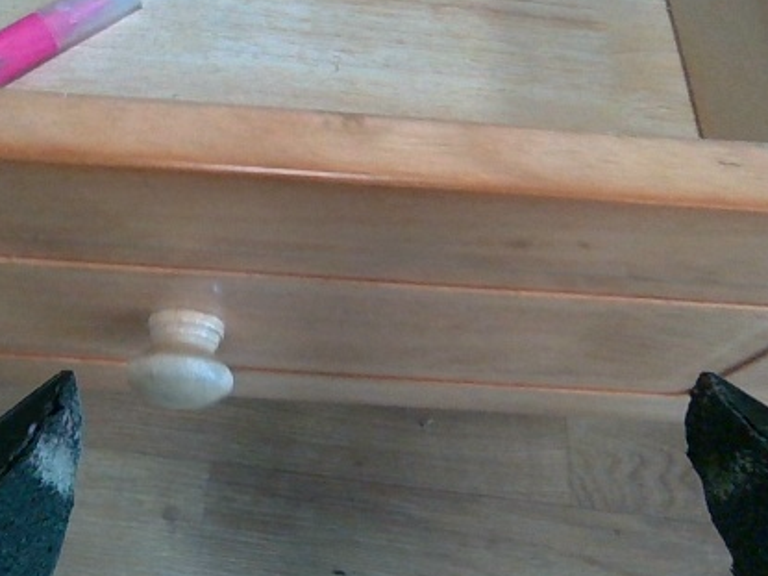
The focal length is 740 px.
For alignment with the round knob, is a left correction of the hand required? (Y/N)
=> Y
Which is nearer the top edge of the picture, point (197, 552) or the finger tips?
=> the finger tips
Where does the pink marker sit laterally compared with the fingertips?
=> left 104 mm
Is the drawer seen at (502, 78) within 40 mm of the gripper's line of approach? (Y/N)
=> N
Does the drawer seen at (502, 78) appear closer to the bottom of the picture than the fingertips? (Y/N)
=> N
